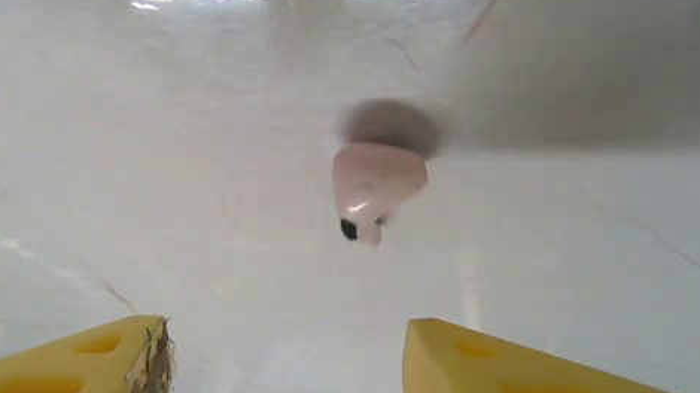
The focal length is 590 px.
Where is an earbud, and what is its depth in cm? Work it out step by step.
Pixel: (376, 177)
Edges: (335, 194), (413, 194)
Apparent size = 413 - 335 = 78 px
Actual size ≈ 1.3 cm
Distance = focal length * actual size / apparent size = 590 * 1.3 / 78 = 9.8 cm
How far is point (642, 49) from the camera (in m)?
0.08
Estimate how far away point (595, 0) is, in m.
0.08
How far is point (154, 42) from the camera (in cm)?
10.3
